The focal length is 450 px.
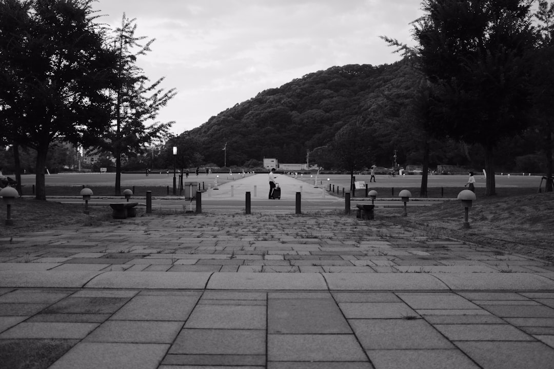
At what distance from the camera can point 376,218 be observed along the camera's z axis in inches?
608

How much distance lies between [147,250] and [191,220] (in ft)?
21.1

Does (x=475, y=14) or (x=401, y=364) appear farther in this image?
(x=475, y=14)

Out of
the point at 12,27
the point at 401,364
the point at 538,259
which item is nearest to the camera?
the point at 401,364

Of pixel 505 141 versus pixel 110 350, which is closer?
pixel 110 350

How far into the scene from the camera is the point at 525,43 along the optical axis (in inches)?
815

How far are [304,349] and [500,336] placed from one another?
1.63m

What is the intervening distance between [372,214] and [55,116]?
13495 mm

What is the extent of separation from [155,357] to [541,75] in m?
16.4

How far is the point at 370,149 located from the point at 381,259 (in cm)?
3150

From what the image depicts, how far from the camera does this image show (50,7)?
18984mm

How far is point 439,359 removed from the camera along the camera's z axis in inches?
124

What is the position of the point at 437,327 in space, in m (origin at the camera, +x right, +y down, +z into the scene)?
(1.38, 1.24, 3.84)

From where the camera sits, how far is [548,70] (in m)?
14.7

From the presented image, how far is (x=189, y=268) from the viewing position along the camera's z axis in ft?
20.1

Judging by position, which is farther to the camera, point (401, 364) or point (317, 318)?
point (317, 318)

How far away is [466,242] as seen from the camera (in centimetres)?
921

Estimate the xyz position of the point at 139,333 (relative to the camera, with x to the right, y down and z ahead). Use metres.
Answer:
(-1.12, 1.22, 3.64)

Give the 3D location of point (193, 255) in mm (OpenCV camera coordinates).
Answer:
(-1349, 1149, 7207)

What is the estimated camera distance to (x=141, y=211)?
18.0m

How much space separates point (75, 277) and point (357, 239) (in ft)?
19.2

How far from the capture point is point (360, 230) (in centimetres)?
1148

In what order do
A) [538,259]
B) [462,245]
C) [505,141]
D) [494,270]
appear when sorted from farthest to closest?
[505,141] > [462,245] > [538,259] > [494,270]
